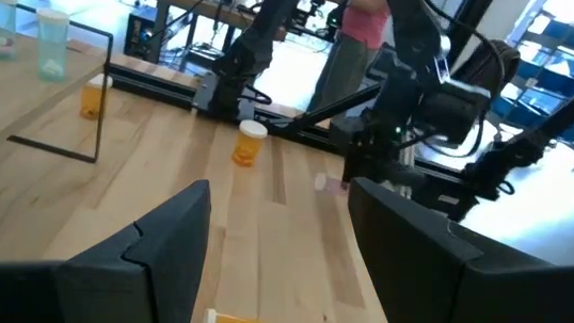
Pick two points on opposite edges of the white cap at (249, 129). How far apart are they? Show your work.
True size ~ 4.6 cm
Endpoints: (239, 129), (266, 129)
Size in pixels = 266 - 239 = 27 px
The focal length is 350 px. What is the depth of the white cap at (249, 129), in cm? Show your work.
Depth = focal length * true size / size in pixels = 350 * 4.6 / 27 = 59.6 cm
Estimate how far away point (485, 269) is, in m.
0.055
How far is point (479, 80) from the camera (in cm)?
209.6
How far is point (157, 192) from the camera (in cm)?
46.0
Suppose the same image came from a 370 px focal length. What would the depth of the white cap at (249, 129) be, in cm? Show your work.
Depth = focal length * true size / size in pixels = 370 * 4.6 / 27 = 63.0 cm
